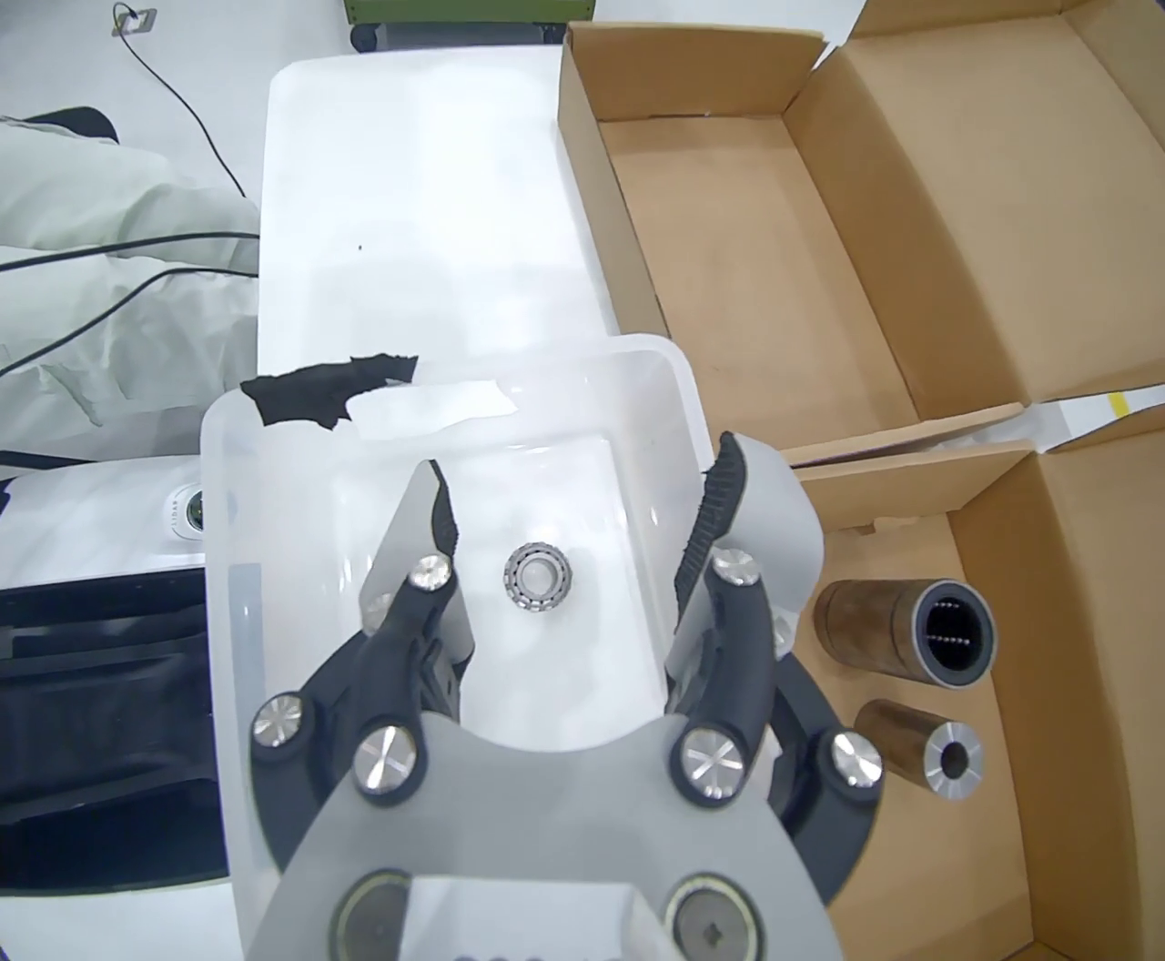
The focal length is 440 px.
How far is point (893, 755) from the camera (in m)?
0.211
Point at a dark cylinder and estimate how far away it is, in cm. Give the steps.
Position in the image: (899, 612)
Opposite edges: (904, 580), (904, 678)
Span in pixels = 678 - 580 = 98 px
True span ≈ 4.7 cm
Distance from the camera = focal length × true span / span in pixels = 440 × 4.7 / 98 = 21.1 cm
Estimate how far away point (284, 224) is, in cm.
29.0
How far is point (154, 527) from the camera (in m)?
0.434
